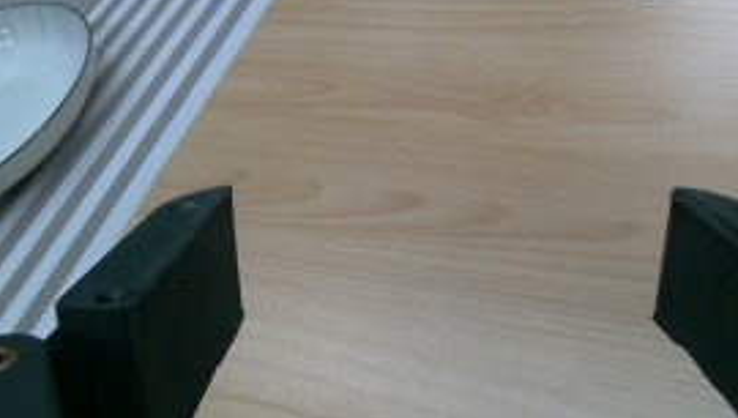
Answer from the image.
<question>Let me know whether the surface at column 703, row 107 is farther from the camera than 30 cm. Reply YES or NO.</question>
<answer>NO</answer>
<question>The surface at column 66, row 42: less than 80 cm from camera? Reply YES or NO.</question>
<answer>YES</answer>
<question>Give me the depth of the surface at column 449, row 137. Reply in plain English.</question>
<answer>Estimated at 26.8 cm.</answer>
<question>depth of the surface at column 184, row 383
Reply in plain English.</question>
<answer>Roughly 7.8 cm.</answer>
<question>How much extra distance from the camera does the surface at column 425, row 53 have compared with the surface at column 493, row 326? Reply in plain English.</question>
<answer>The gap is 9.3 cm.</answer>
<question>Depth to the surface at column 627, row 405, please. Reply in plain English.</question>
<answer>Somewhere near 18.5 cm.</answer>
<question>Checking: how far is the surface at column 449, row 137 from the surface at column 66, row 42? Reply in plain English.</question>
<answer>26.8 cm or so.</answer>
